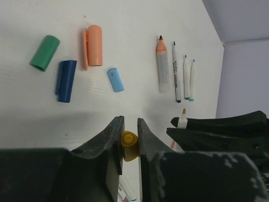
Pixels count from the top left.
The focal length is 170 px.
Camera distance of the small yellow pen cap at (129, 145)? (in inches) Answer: The small yellow pen cap at (129, 145) appears at a camera distance of 4.2 in.
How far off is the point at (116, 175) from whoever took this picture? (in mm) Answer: Seen from the camera, the point at (116, 175) lies at a depth of 92 mm.
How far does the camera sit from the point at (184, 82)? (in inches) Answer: The point at (184, 82) lies at roughly 16.1 in from the camera.
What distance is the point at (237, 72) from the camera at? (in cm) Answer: From where the picture was taken, the point at (237, 72) is about 76.8 cm away.
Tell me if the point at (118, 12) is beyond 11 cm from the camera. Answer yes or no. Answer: yes
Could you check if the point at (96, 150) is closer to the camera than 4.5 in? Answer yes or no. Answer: yes
